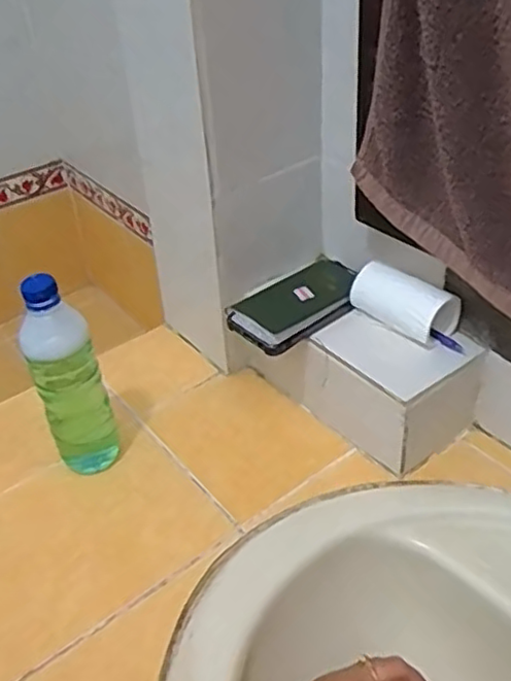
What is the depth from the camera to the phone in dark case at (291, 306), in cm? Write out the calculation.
Edges: (238, 334), (356, 272)
Physical span parallel to the image plane ~ 14.7 cm
Span in the image = sqrt((356 - 238)**2 + (334 - 272)**2) = 133 px
Focal length ~ 660 px
Distance = focal length * physical span / span in the image = 660 * 14.7 / 133 = 72.9 cm
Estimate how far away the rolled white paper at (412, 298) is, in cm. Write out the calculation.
Edges: (353, 281), (456, 328)
Physical span parallel to the image plane ~ 11.9 cm
Span in the image = sqrt((456 - 353)**2 + (328 - 281)**2) = 113 px
Distance = focal length * physical span / span in the image = 660 * 11.9 / 113 = 69.5 cm
